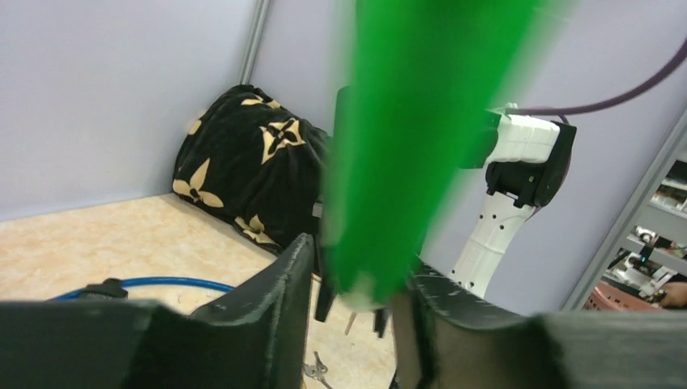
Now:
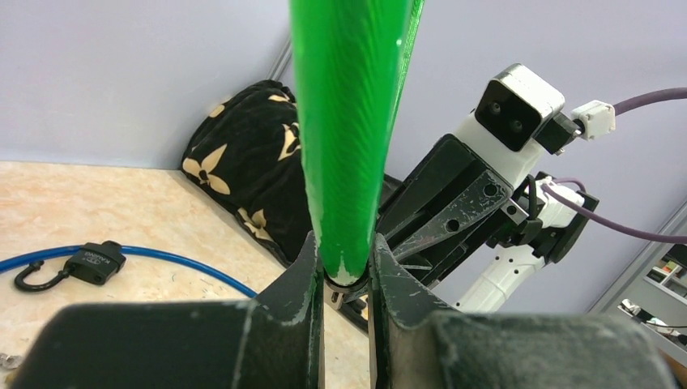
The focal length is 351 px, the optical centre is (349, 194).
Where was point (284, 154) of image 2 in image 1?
[266, 156]
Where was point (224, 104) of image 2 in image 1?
[201, 119]
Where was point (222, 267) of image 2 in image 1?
[226, 280]
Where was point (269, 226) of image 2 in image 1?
[267, 229]
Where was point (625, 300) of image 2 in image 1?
[636, 229]
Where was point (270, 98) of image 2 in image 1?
[243, 103]
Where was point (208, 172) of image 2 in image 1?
[198, 189]
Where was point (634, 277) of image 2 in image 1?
[639, 206]
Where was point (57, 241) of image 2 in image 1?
[59, 289]
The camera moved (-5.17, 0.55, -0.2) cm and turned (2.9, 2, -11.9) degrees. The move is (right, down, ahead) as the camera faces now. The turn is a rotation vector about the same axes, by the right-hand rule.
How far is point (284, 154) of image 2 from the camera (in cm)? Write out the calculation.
Same point in image 1: (266, 156)
Lens distortion: small
With the camera's turn undone = (266, 156) rotated by (-2.9, -2, 11.9) degrees = (261, 156)
Disparity in x = 261 - 284 = -23 px
Pixels from centre = 261 - 349 = -88 px
Depth = (focal length * move right - pixels from centre * move ahead) / disparity = (351 * (-5.17) - (-88) * (-0.2)) / (-23) = (-1814.67 - 17.6) / (-23) = -1832.27 / (-23) = 79.7 cm
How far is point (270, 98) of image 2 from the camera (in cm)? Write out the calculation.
Same point in image 1: (243, 103)
Lens distortion: small
With the camera's turn undone = (243, 103) rotated by (-2.9, -2, 11.9) degrees = (250, 100)
Disparity in x = 250 - 270 = -20 px
Pixels from centre = 250 - 349 = -99 px
Depth = (focal length * move right - pixels from centre * move ahead) / disparity = (351 * (-5.17) - (-99) * (-0.2)) / (-20) = (-1814.67 - 19.8) / (-20) = -1834.47 / (-20) = 91.7 cm
